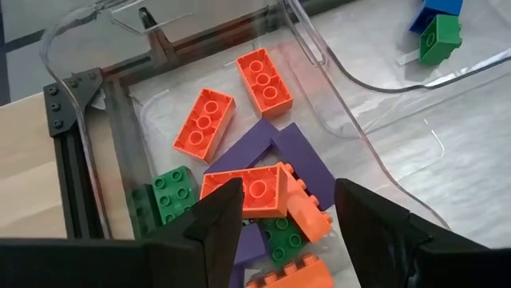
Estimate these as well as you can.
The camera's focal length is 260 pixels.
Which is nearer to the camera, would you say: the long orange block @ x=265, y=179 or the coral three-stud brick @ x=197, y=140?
the long orange block

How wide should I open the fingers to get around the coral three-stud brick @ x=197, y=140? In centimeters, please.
3.6 centimetres

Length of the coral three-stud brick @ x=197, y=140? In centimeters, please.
6.3 centimetres

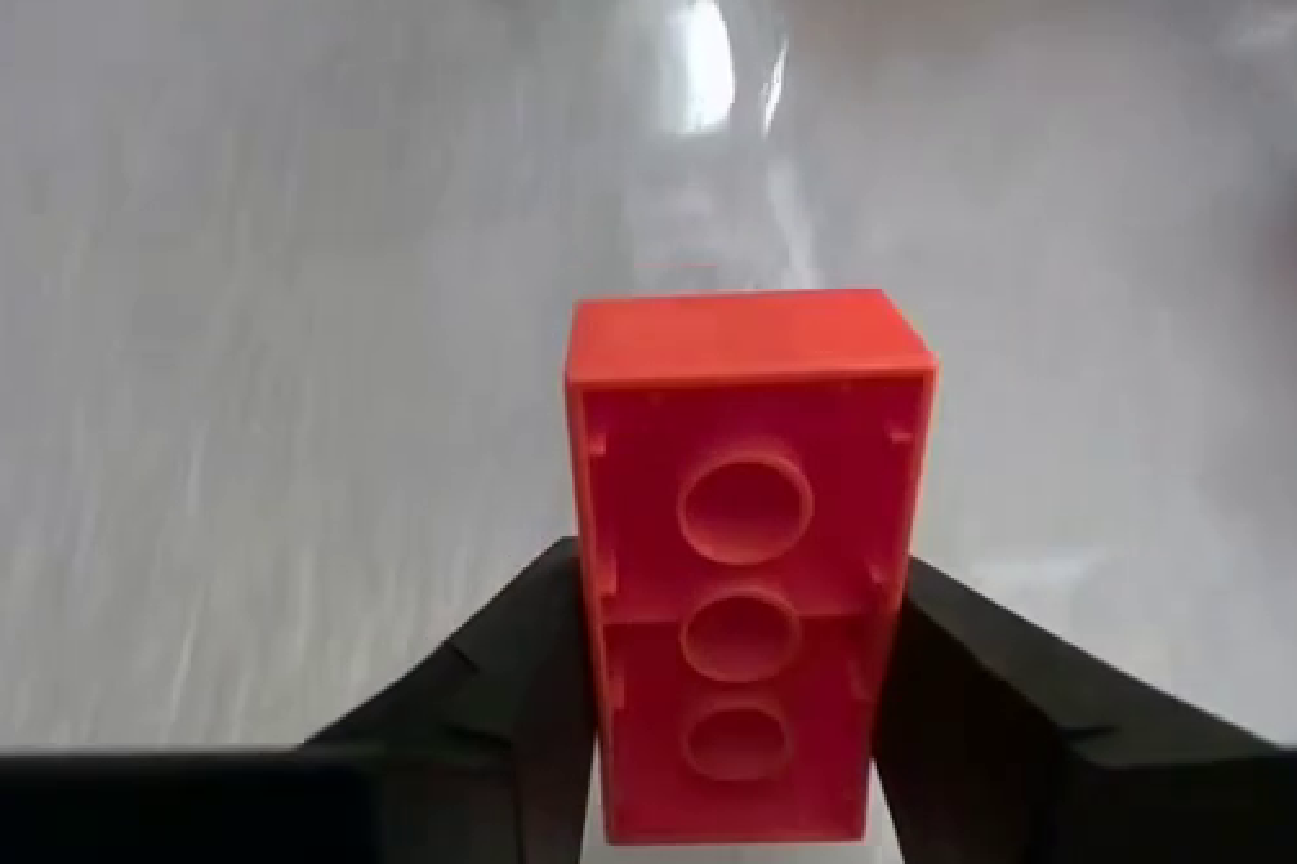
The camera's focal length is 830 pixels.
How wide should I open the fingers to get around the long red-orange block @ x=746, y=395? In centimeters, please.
3.2 centimetres

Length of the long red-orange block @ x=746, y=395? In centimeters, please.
6.5 centimetres

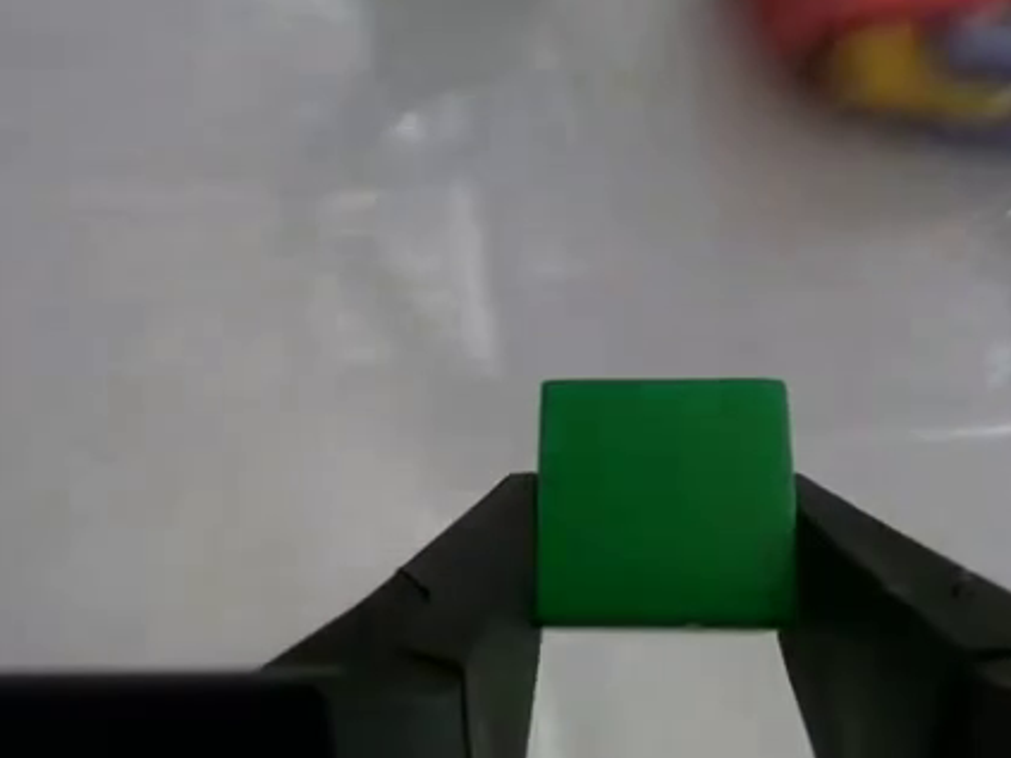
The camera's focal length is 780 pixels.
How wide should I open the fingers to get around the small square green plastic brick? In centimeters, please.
3.0 centimetres

